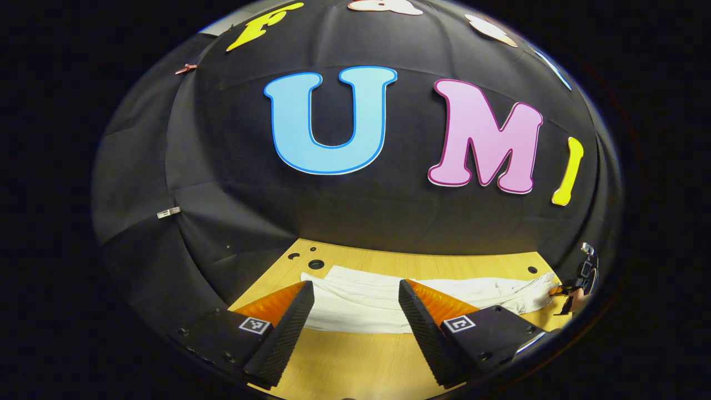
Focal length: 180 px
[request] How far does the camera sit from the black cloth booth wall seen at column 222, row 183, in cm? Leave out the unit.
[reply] 53.6
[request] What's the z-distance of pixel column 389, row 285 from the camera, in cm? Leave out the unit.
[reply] 47.4
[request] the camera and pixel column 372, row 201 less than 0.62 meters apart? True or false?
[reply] True
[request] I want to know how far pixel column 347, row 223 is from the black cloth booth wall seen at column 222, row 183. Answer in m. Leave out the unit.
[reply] 0.508
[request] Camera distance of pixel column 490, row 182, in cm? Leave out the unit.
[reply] 38.1
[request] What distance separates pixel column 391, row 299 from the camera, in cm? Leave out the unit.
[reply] 41.9
